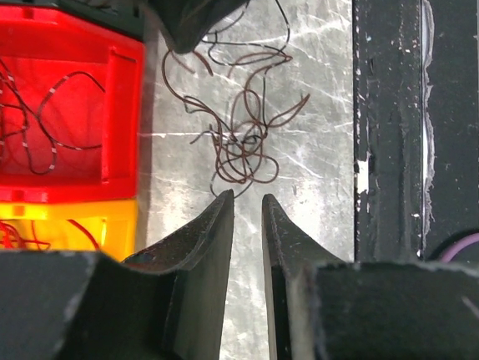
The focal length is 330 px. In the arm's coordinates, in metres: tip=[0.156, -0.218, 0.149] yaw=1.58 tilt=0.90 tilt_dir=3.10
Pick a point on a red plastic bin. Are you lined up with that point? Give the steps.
Red plastic bin: pixel (43, 44)
Going straight down, the gripper lands at: (245, 184)
Error right in the image ≈ -0.147 m
Error up in the image ≈ 0.102 m
Image right, in the arm's axes = (cos(yaw), sin(yaw)) = (cos(1.58), sin(1.58)) = (-0.009, 1.000)
Image up, in the arm's axes = (-sin(yaw), cos(yaw)) = (-1.000, -0.009)
Move = error right × image right + error up × image up = -0.147 × (-0.009, 1.000) + 0.102 × (-1.000, -0.009) = (-0.101, -0.148) m
Goal = tip + move = (0.156, -0.218) + (-0.101, -0.148) = (0.055, -0.366) m
Length of the move = √((-0.101)² + (-0.148)²) = 0.179 m
Lined up (within 0.02 m)? 0.179 ≥ 0.02, so no
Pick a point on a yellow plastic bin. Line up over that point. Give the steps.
Yellow plastic bin: pixel (108, 221)
Going straight down, the gripper lands at: (245, 184)
Error right in the image ≈ -0.098 m
Error up in the image ≈ -0.026 m
Image right, in the arm's axes = (cos(yaw), sin(yaw)) = (cos(1.58), sin(1.58)) = (-0.009, 1.000)
Image up, in the arm's axes = (-sin(yaw), cos(yaw)) = (-1.000, -0.009)
Move = error right × image right + error up × image up = -0.098 × (-0.009, 1.000) + (-0.026) × (-1.000, -0.009) = (0.027, -0.098) m
Goal = tip + move = (0.156, -0.218) + (0.027, -0.098) = (0.183, -0.316) m
Length of the move = √(0.027² + (-0.098)²) = 0.102 m
Already lined up (within 0.02 m)? 0.102 ≥ 0.02, so no
